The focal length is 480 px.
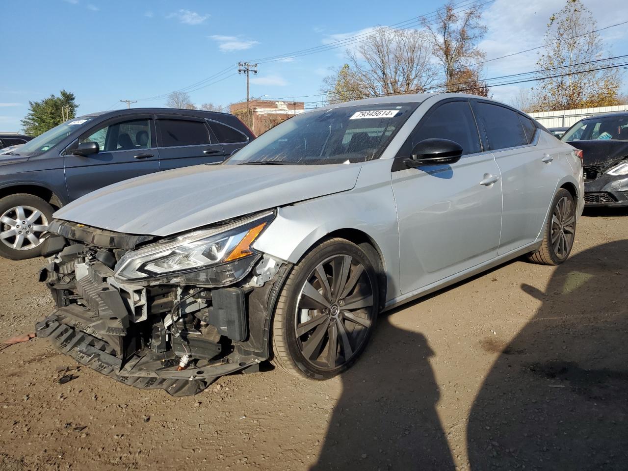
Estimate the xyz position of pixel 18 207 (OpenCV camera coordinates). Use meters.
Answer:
(-3.48, -0.33, 5.64)

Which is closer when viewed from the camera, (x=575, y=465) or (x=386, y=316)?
(x=575, y=465)

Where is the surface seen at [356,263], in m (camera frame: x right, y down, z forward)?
(0.25, 0.16, 2.80)

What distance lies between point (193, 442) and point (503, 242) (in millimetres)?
2836

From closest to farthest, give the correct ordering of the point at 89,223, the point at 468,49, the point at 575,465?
the point at 575,465 → the point at 89,223 → the point at 468,49

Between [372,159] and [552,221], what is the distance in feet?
8.02

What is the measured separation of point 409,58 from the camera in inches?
1517

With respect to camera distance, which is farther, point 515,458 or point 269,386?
point 269,386

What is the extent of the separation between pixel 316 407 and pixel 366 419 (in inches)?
11.3

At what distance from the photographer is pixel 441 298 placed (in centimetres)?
404

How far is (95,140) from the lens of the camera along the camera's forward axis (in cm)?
620

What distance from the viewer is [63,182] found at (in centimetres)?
585

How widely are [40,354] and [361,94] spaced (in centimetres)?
3872

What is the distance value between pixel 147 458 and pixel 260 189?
140cm

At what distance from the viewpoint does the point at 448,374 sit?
9.26ft

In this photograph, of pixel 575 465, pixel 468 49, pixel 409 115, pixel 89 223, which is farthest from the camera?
pixel 468 49

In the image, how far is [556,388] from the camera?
8.61ft

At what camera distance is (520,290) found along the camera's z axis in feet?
13.9

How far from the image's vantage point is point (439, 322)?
3.57m

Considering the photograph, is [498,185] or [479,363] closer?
[479,363]

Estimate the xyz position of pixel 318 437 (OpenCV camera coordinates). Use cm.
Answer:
(2, 97, 230)

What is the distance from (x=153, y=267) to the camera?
7.42 feet

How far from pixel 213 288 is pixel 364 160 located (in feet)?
4.33
